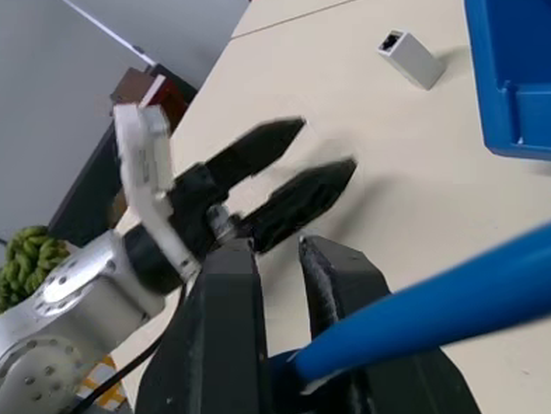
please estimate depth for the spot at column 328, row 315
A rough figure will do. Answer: Approx. 8 cm.
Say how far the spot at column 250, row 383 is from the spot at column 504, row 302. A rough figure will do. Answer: Approx. 3 cm.
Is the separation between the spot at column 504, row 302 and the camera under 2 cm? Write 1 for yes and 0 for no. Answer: 0
